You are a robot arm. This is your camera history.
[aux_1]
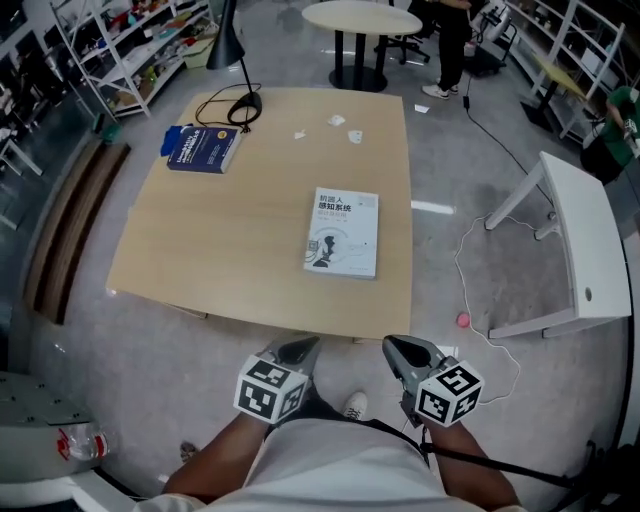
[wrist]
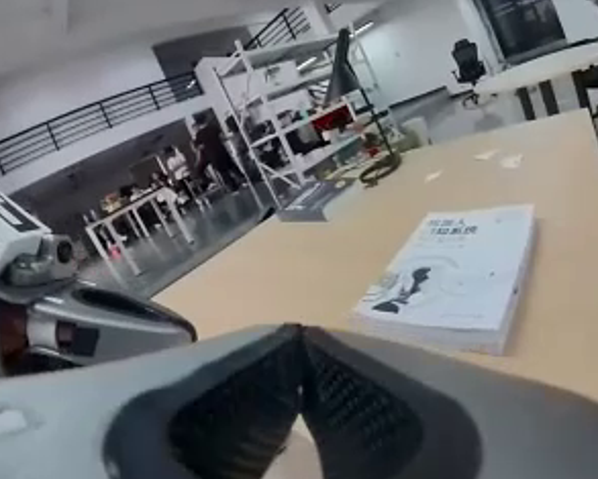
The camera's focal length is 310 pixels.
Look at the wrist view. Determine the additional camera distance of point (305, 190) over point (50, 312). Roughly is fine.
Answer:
35 inches.
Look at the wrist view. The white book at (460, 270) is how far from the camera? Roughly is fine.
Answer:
15 inches.
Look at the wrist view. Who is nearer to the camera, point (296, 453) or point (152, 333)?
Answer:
Point (152, 333).
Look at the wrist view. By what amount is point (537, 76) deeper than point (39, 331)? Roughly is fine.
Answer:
45 inches.
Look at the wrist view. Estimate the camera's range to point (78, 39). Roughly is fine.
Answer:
79 inches.
